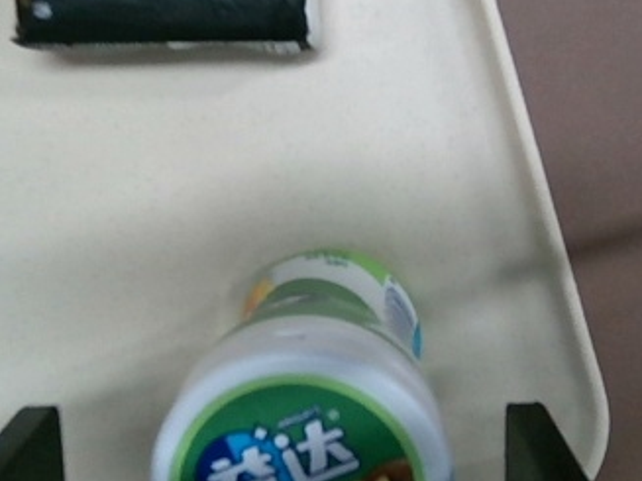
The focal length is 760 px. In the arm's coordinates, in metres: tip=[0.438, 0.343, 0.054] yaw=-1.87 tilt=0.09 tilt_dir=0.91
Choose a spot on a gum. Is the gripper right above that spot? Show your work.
Gum: at (305, 464)
Spot straight below the gripper: (291, 412)
Gap right in the image ≈ 0.006 m
Gap up in the image ≈ 0.002 m
Image right, in the arm's axes = (cos(yaw), sin(yaw)) = (cos(-1.87), sin(-1.87)) = (-0.295, -0.956)
Image up, in the arm's axes = (-sin(yaw), cos(yaw)) = (0.956, -0.295)
Move = gap right * image right + gap up * image up = 0.006 * (-0.295, -0.956) + 0.002 * (0.956, -0.295) = (0.000, -0.006) m
Target = tip + move = (0.438, 0.343) + (0.000, -0.006) = (0.438, 0.337) m
Distance to move = sqrt(0.000^2 + (-0.006)^2) = 0.006 m
Lined up (within 0.02 m)? 0.006 < 0.02, so yes
